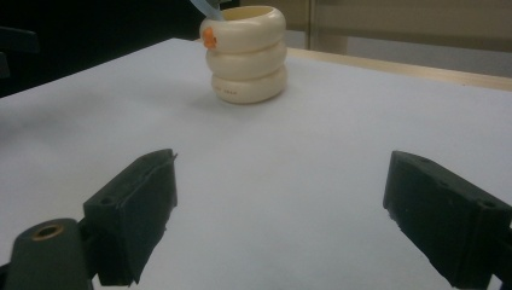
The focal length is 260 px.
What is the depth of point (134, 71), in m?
0.468
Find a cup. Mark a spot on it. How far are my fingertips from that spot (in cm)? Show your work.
Where the fingertips would meet: pixel (276, 160), depth ~ 11.2 cm
Cup: pixel (245, 54), depth ~ 29.7 cm
Forward = object depth - fingertip depth = 29.7 - 11.2 = 18.5 cm
Right of the fingertips ~ -2.0 cm
Down from the fingertips ~ -10.8 cm
Straight-line distance = sqrt(forward**2 + right**2 + down**2) = sqrt(18.5**2 + (-2.0)**2 + (-10.8)**2) = 21.5 cm
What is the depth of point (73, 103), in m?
0.390
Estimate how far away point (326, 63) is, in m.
0.414
